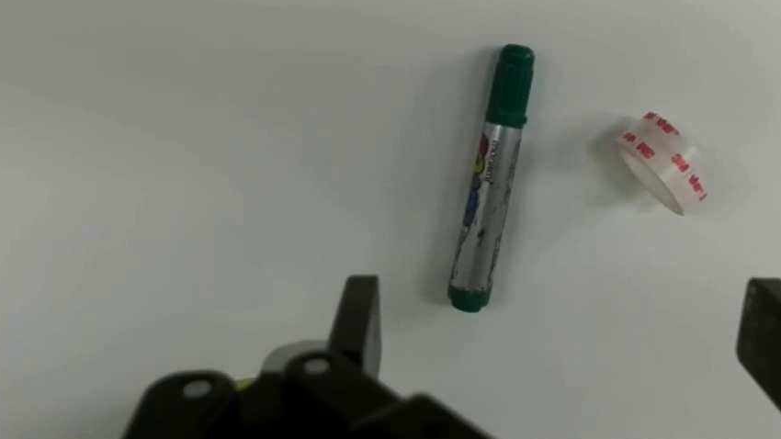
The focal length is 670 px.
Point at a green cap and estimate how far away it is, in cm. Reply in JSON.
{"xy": [514, 67], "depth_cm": 28.0}
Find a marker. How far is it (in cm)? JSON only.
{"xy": [469, 289], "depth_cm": 30.0}
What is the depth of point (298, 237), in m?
0.305
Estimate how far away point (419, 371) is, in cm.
33.1
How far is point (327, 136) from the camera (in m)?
0.294
